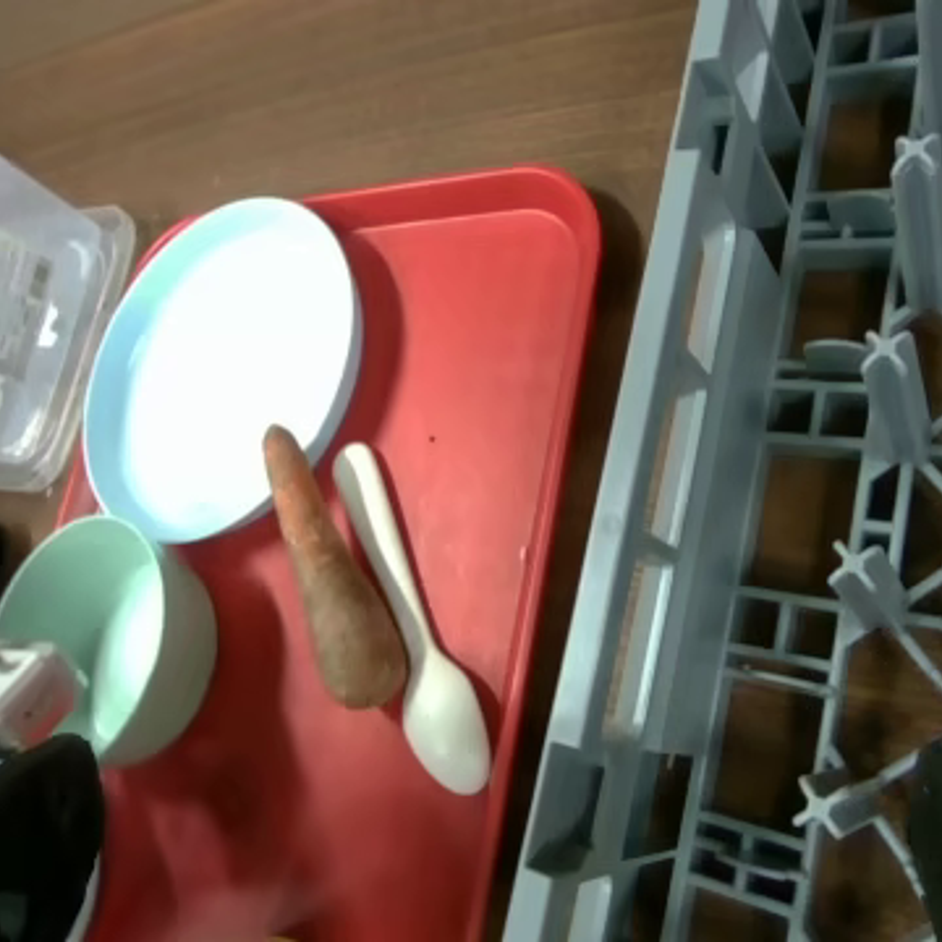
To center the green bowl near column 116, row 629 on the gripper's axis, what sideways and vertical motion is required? The gripper should go 0.189 metres to the left and 0.168 metres down.
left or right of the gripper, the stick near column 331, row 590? My answer: left.
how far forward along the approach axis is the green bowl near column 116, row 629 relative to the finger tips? Around 0.265 metres to go.
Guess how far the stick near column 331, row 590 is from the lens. Estimated at 0.328 metres.
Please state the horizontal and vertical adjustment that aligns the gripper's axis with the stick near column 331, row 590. To line the gripper up with the stick near column 331, row 590 in its own frame, it should move 0.068 metres to the left and 0.108 metres down.
